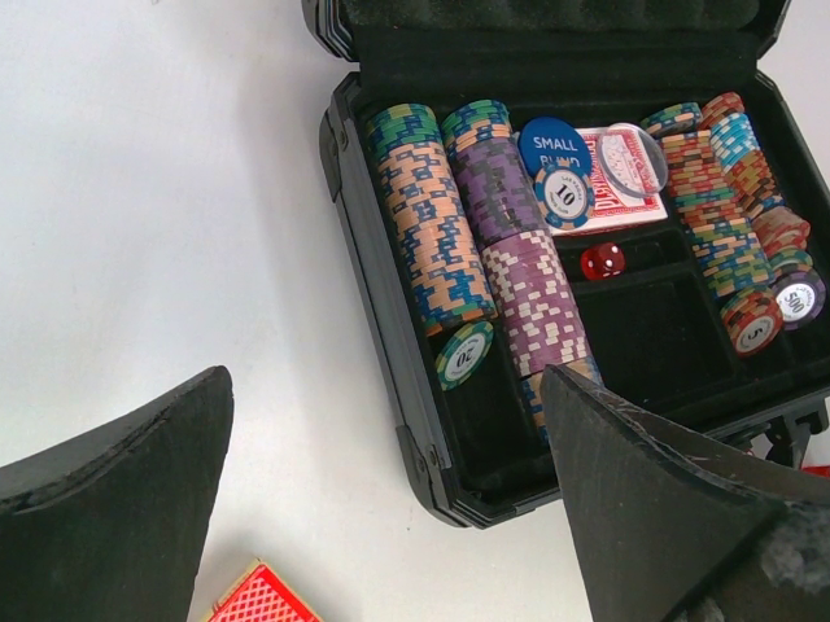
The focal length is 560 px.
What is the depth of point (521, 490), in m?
0.24
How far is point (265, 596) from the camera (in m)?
0.22
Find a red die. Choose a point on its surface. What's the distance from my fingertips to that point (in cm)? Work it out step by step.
Where the fingertips would meet: at (387, 379), depth ≈ 14.9 cm
Red die: at (602, 259), depth ≈ 31.7 cm
Forward = object depth - fingertip depth = 31.7 - 14.9 = 16.8 cm
Right of the fingertips ≈ 12.1 cm
Down from the fingertips ≈ -4.8 cm
Total distance = √(forward² + right² + down²) = √(16.8² + 12.1² + (-4.8)²) = 21.3 cm
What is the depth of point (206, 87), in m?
0.30
